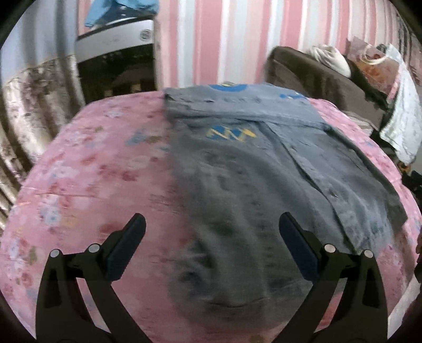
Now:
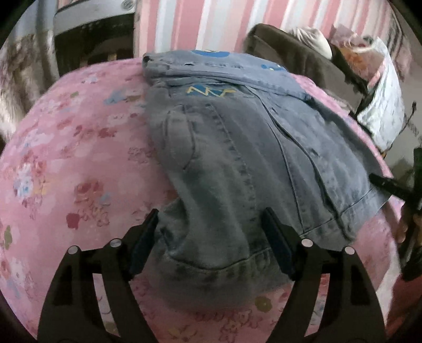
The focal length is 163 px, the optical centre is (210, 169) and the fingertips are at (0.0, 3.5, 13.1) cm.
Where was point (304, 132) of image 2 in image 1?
[324, 170]
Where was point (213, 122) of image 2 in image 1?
[234, 169]
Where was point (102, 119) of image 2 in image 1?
[125, 161]
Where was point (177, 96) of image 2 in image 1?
[197, 140]
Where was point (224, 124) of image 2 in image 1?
[244, 170]
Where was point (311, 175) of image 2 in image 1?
[331, 217]
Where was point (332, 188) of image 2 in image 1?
[351, 226]
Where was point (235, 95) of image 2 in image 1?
[254, 136]
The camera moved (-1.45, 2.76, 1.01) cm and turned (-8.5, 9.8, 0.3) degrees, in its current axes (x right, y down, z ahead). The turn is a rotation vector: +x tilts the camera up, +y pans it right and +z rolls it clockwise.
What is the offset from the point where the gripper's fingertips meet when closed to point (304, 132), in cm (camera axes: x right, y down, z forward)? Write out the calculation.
Same point in image 1: (324, 170)
Lens distortion: too large to triangulate
Estimated depth ≈ 22.9 cm
Right of the camera ≈ 15.3 cm
Down from the camera ≈ -6.0 cm
Offset = (right, down, depth) − fingertips = (15.3, -6.0, 22.9) − (0.0, 3.5, 13.1) = (15.3, -9.5, 9.8) cm
Would the fingertips close on that exact spot? no
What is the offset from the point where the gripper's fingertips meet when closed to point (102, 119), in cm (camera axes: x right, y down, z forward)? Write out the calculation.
Same point in image 1: (125, 161)
Lens distortion: too large to triangulate
Estimated depth ≈ 18.9 cm
Right of the camera ≈ -15.6 cm
Down from the camera ≈ -7.1 cm
Offset = (right, down, depth) − fingertips = (-15.6, -7.1, 18.9) − (0.0, 3.5, 13.1) = (-15.6, -10.6, 5.8) cm
Would the fingertips close on that exact spot? no
